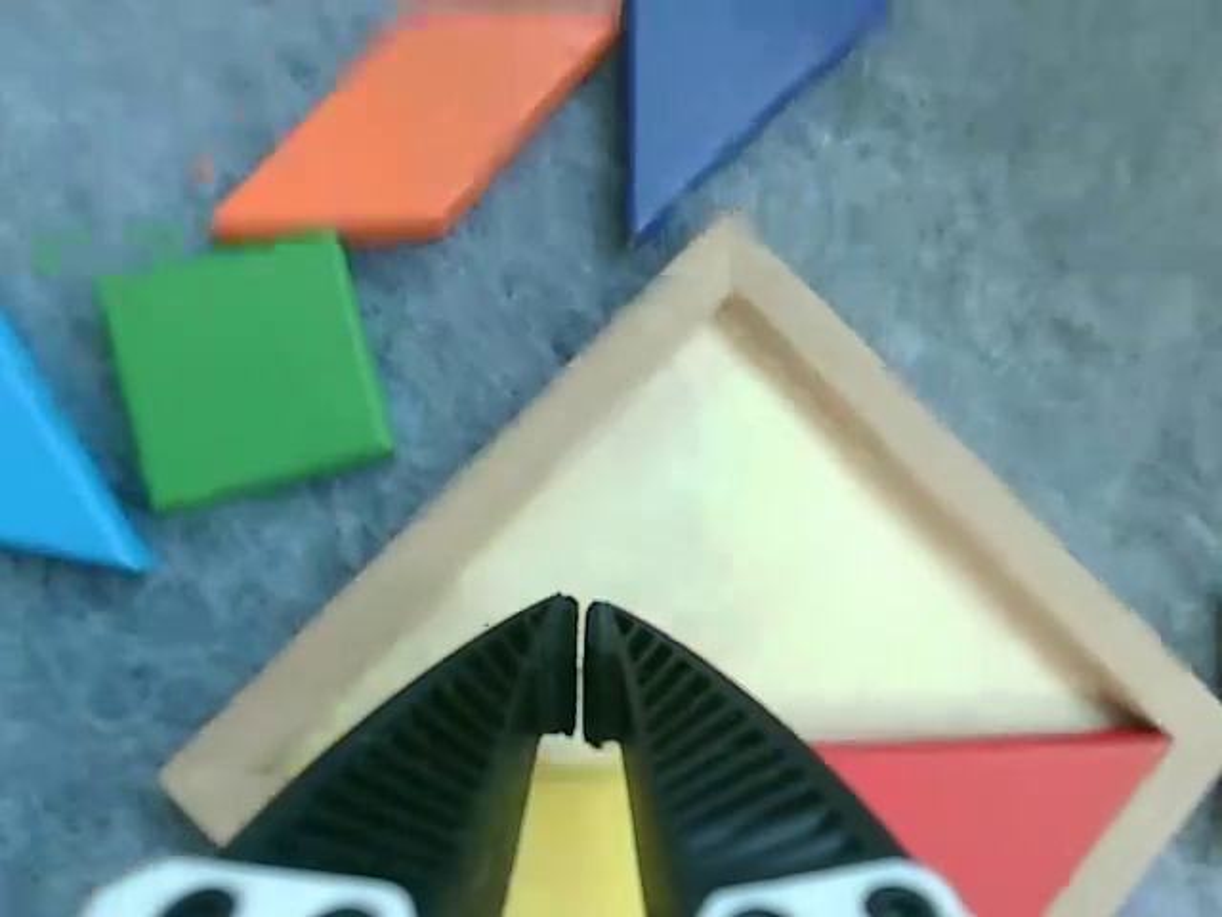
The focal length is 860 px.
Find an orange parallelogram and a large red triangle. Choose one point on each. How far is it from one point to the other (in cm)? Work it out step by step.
Orange parallelogram: at (451, 90), depth ~ 13.6 cm
Large red triangle: at (1003, 812), depth ~ 13.4 cm
Difference in the image plane ~ 14.2 cm
Depth difference = 13.6 - 13.4 = 0.2 cm
Straight-line distance = sqrt(difference in the image plane**2 + depth difference**2) = sqrt(14.2**2 + 0.2**2) = 14.2 cm
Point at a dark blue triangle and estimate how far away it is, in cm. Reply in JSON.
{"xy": [715, 65], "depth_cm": 14.2}
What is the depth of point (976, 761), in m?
0.13
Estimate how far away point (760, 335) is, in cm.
14.0
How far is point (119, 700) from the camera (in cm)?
12.6
